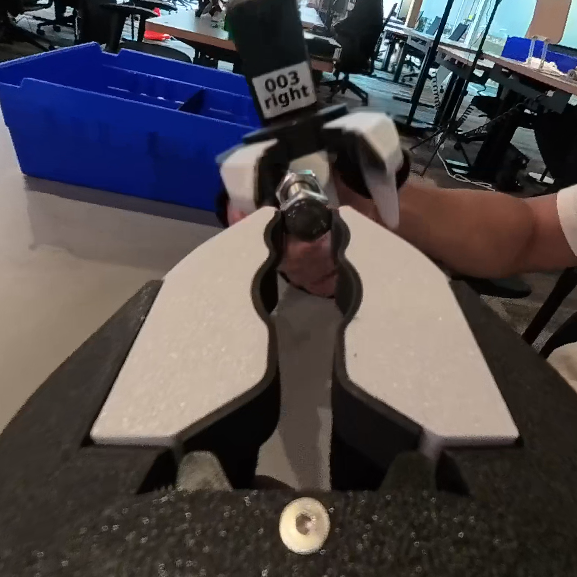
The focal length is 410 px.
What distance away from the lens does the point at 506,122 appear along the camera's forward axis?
8.814ft

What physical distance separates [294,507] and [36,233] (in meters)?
0.373

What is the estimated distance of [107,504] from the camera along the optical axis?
0.060m

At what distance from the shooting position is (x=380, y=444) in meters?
0.073

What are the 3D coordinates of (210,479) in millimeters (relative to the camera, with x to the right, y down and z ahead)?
(-10, 26, 61)

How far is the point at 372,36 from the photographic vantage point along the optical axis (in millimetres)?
3301

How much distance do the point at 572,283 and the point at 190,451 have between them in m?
0.959

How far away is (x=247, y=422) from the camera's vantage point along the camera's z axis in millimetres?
73

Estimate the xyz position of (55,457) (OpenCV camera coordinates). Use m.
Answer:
(-0.034, 0.024, 0.065)

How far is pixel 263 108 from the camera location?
0.272 m

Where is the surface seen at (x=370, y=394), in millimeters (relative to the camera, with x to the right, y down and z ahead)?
(14, 17, 71)

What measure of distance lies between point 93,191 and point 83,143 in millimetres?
52

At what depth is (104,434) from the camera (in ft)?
0.222

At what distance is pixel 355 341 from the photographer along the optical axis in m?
0.080

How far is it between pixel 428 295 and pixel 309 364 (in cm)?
21.2

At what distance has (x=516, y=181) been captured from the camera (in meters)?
2.872
